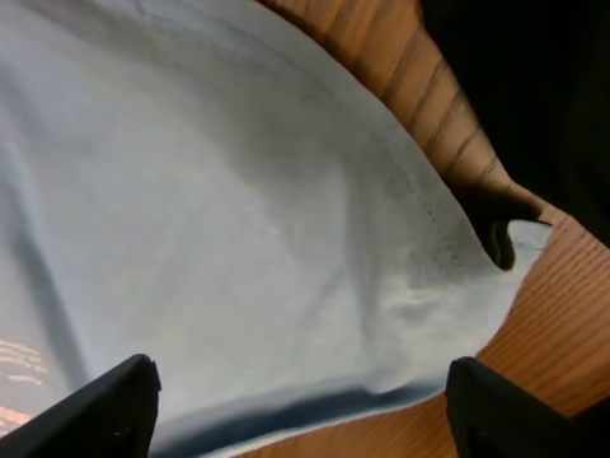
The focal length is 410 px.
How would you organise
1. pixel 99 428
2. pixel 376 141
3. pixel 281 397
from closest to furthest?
pixel 99 428 < pixel 376 141 < pixel 281 397

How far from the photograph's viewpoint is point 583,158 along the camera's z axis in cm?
12.3

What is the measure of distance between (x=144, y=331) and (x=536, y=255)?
0.602 ft

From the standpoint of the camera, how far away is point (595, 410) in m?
0.193

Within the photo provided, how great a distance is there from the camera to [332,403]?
0.766 feet

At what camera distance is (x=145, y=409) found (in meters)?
0.088

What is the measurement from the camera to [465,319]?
0.566 feet

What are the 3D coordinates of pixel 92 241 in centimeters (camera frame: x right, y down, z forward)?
(-9.1, 0.5, 17.5)

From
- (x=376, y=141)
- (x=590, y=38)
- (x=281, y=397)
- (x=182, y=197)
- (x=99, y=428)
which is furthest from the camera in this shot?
(x=281, y=397)

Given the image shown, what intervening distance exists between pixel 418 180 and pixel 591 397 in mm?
163

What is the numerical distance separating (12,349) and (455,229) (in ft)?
0.827

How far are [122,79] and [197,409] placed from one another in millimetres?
205

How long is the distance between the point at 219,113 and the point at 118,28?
3.7 cm

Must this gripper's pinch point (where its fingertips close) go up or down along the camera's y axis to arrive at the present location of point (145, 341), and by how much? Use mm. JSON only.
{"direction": "down", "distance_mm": 25}

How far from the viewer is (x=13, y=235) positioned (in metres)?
0.179

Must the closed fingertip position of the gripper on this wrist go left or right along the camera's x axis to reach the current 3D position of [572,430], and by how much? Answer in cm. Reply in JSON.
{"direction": "right", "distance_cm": 4.0}

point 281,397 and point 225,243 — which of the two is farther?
point 281,397

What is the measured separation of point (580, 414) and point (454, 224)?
13.2 centimetres

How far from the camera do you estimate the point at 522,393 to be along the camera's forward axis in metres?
0.073

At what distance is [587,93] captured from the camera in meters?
0.104

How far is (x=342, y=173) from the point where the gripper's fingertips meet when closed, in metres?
0.073

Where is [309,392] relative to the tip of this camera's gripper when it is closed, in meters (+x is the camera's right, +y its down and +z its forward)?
(0.004, 0.057, 0.137)

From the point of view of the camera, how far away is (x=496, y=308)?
166 mm

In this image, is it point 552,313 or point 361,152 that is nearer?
point 361,152

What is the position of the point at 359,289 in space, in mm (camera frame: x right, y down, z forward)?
(23, 25, 174)

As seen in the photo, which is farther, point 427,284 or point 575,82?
point 427,284

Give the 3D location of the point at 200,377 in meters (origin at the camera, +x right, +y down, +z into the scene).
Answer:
(-0.060, 0.084, 0.233)
